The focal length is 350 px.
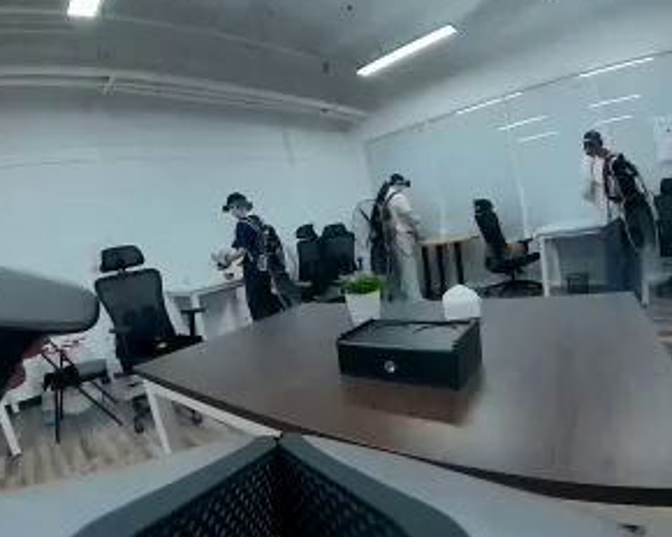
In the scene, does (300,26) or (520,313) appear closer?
(520,313)

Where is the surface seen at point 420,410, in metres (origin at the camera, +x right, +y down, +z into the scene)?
(0.129, 0.210, 0.498)

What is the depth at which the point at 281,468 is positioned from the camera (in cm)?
9.2

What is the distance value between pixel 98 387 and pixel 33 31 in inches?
115.78

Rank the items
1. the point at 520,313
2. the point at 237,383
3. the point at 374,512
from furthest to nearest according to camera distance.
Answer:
the point at 520,313, the point at 237,383, the point at 374,512

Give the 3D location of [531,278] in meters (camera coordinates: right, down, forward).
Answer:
(2.185, 0.115, 3.714)

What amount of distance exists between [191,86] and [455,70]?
317.4 centimetres

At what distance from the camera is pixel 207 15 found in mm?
3055

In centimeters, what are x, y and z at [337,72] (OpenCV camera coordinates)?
(7.1, -277.5, 459.4)

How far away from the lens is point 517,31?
3406 millimetres

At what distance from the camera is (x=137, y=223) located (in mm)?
2991

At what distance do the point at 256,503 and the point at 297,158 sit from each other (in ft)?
15.558

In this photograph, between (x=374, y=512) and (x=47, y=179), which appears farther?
(x=47, y=179)

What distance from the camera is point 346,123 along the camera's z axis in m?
5.324

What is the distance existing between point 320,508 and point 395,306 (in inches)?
45.32

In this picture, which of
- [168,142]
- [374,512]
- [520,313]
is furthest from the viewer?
[168,142]

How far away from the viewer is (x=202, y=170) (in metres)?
3.542

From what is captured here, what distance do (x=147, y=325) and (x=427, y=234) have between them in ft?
11.980

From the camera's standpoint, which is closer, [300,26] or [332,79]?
[300,26]

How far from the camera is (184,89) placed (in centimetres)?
296.4

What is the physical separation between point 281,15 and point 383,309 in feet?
12.573

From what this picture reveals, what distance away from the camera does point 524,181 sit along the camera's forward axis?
3.764m

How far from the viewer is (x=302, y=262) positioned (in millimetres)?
4325
